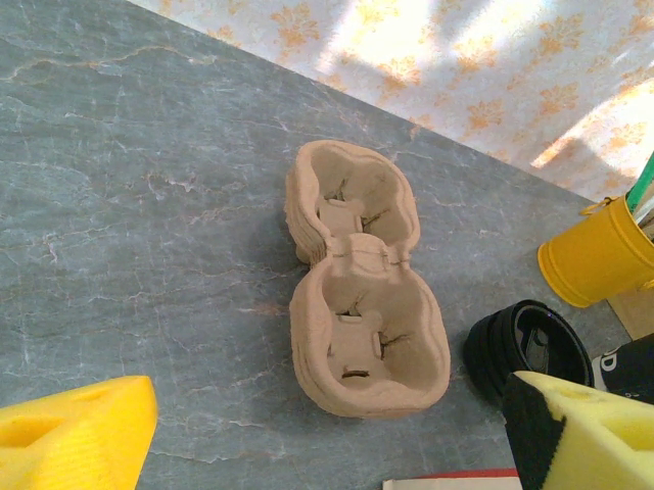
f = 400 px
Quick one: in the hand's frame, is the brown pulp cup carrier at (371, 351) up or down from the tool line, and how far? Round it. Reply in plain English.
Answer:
The up/down offset of the brown pulp cup carrier at (371, 351) from the tool axis, in the gripper's frame, is 13 cm down.
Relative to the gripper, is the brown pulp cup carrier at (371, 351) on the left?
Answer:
no
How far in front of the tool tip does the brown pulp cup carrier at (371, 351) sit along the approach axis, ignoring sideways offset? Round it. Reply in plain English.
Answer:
In the pointing direction, the distance still to close between the jaws and the brown pulp cup carrier at (371, 351) is 17 cm.
